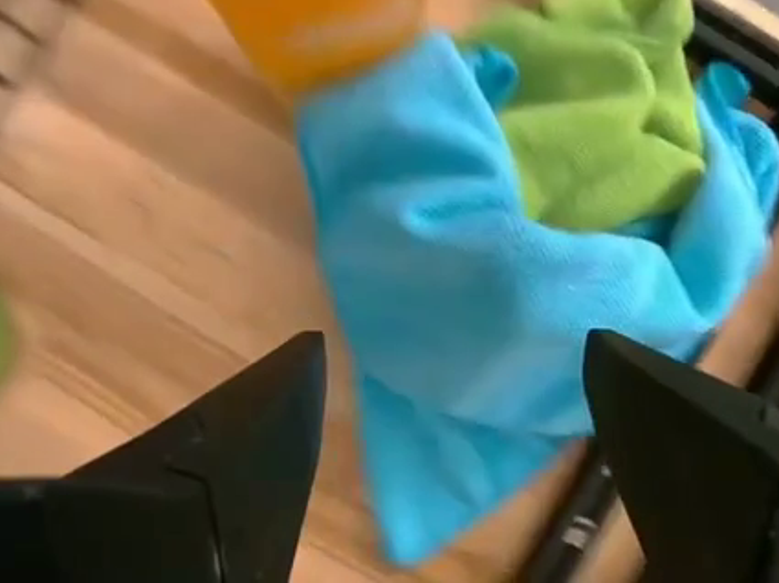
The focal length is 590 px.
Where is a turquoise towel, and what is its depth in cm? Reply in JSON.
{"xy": [475, 290], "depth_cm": 20.2}
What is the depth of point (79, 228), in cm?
29.0
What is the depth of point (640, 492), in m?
0.085
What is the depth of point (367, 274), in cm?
23.2
